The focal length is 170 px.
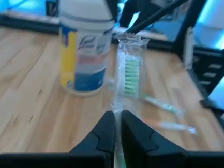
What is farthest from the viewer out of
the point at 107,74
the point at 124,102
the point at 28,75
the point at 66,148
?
the point at 107,74

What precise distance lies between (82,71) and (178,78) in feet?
1.058

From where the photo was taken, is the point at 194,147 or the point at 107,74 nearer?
the point at 194,147

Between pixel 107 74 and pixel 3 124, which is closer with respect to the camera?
pixel 3 124

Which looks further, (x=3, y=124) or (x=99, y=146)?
(x=3, y=124)

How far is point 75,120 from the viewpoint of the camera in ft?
1.099

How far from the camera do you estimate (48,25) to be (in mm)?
650

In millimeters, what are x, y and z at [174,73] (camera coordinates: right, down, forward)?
(201, -33, 551)

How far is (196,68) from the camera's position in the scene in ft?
2.300

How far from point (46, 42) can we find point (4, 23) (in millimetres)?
204

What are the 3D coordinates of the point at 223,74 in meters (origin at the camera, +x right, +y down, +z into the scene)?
(0.459, -0.038, 0.714)

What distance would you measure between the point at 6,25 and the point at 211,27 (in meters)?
4.320

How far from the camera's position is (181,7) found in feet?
1.940

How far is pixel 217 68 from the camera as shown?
69.9 cm

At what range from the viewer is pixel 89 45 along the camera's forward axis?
0.311 metres

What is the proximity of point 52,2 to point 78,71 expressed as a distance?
2.393 m

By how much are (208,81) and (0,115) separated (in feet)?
2.498

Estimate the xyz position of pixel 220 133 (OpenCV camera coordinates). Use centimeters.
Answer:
(23.8, 10.9, 37.9)

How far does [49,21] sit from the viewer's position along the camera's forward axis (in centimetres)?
69.4

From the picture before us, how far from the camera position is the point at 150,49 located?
0.665 meters

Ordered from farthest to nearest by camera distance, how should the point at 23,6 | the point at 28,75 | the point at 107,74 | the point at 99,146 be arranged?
1. the point at 23,6
2. the point at 107,74
3. the point at 28,75
4. the point at 99,146

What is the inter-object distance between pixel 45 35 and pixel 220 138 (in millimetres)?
618

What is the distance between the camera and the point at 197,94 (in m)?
0.480
